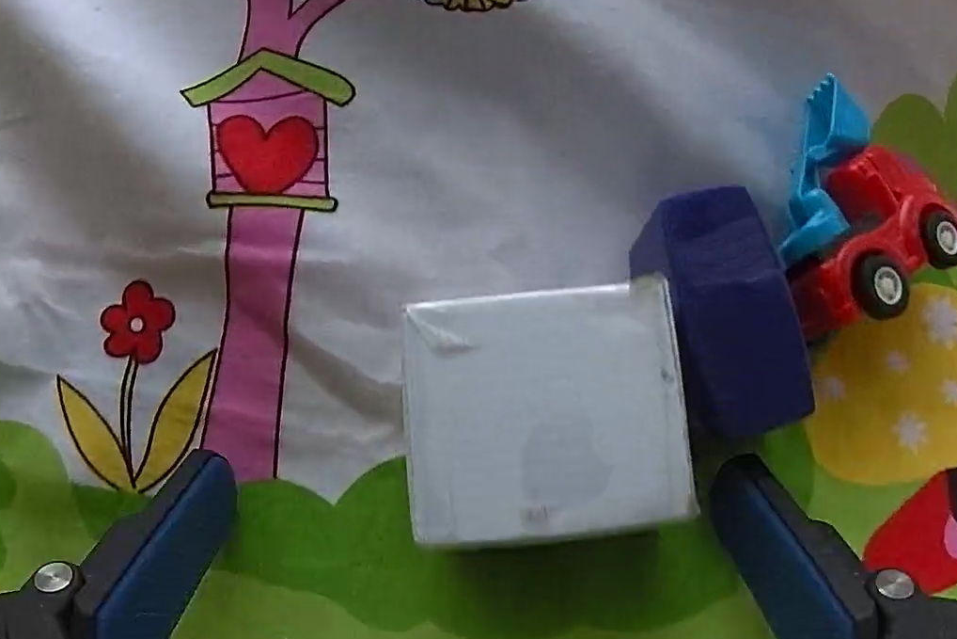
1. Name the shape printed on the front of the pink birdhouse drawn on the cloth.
A red heart is printed on it.
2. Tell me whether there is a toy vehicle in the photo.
Yes, there is.
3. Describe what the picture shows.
A gripper's two jaws reach over a colourful cartoon-printed cloth on which a white box, a dark blue block and a red toy vehicle with a blue attachment sit close together.
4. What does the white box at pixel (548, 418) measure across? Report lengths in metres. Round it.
0.04 m.
